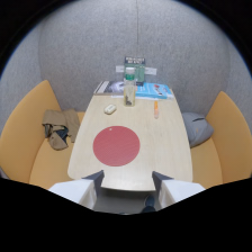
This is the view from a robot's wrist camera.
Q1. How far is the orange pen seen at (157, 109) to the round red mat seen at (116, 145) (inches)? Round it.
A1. approximately 11 in

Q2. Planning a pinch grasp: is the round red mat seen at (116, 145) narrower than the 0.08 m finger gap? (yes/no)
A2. no

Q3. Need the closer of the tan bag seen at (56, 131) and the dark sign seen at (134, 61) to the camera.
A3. the dark sign

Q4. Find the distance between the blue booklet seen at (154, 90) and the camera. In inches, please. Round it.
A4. approximately 24 in

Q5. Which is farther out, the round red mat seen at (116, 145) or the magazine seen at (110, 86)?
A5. the magazine

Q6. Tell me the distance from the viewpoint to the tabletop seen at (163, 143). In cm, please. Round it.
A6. approximately 36 cm

